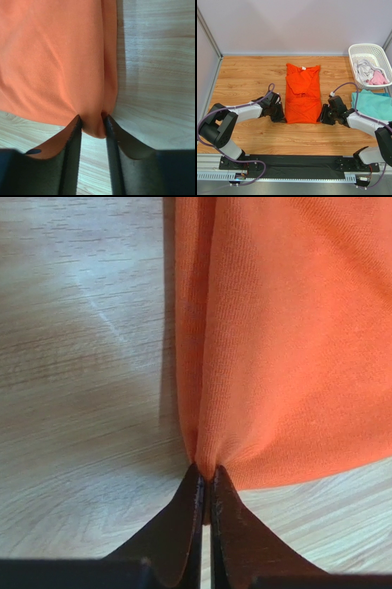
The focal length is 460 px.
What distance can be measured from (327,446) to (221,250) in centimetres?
9.0

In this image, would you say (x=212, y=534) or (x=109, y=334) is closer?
(x=212, y=534)

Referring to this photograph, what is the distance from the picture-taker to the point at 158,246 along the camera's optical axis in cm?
10.5

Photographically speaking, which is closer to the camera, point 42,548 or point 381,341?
point 42,548

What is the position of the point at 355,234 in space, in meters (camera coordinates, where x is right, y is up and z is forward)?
(0.043, 0.043, 0.124)

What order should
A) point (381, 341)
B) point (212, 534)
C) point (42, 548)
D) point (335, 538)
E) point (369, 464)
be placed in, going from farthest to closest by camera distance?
point (335, 538) > point (369, 464) > point (381, 341) > point (42, 548) > point (212, 534)

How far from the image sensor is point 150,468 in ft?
0.458

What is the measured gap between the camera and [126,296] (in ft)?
0.351

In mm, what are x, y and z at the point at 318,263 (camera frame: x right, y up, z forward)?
(33, 35, 125)

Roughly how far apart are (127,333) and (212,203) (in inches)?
1.39

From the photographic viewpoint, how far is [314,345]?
14.0 centimetres

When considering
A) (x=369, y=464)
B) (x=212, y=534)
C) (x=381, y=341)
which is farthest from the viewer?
(x=369, y=464)

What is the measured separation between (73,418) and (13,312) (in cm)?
3.2

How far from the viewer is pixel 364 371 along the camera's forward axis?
0.523ft

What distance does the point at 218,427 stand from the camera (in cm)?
13.3

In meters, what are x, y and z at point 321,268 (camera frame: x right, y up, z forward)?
(0.035, 0.034, 0.127)

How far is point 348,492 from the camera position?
213 millimetres

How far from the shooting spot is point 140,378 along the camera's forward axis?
0.121 meters

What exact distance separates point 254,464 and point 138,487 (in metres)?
0.040

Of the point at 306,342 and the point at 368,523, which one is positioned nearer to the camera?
the point at 306,342

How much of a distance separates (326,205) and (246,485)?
0.299 ft

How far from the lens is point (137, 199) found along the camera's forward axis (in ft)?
0.319

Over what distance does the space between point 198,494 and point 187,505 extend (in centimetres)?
1.1
